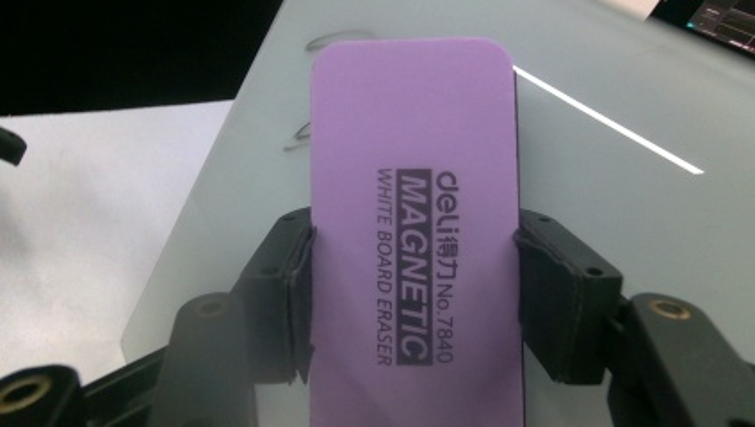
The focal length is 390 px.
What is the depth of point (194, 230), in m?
0.210
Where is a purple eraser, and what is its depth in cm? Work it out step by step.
Location: (417, 338)
Endpoints: (317, 233), (513, 233)
Span in the image = 513 − 317 = 196 px
True span ≈ 4.6 cm
Distance = focal length × true span ÷ span in the image = 390 × 4.6 ÷ 196 = 9.2 cm
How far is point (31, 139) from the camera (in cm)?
37.3
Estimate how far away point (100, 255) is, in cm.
30.7
